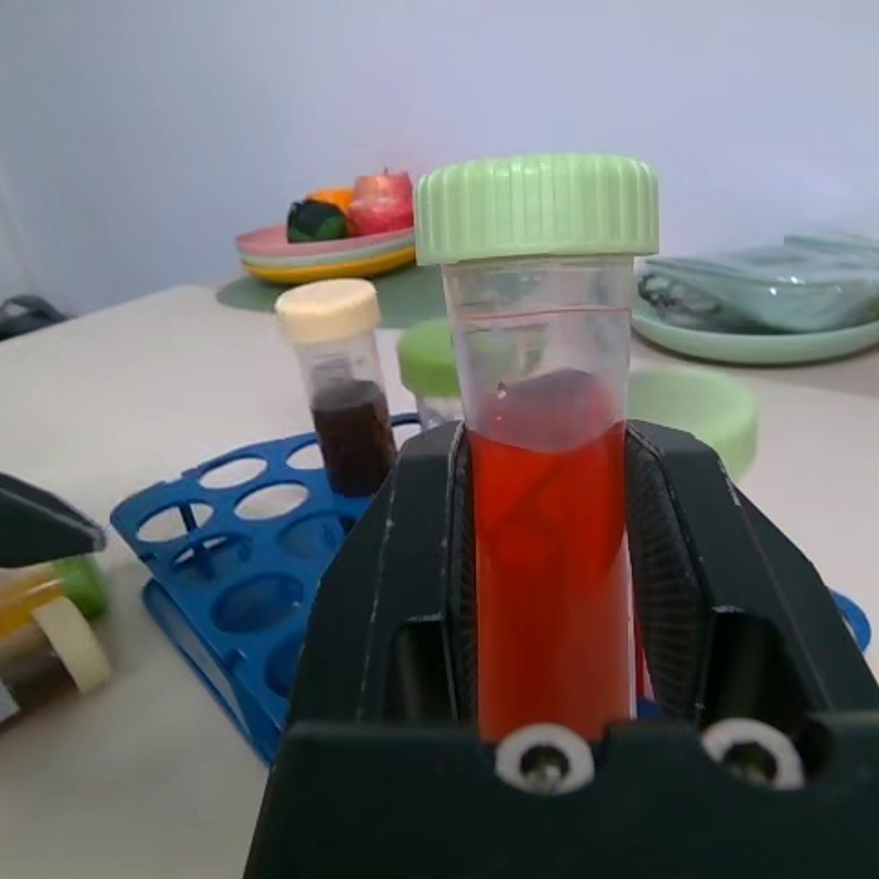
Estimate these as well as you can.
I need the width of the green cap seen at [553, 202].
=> 1.2cm
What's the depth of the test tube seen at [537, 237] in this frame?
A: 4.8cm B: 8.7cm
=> B
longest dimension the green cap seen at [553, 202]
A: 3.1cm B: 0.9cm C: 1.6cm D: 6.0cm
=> A
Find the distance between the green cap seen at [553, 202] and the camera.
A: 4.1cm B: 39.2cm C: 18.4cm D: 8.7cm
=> D
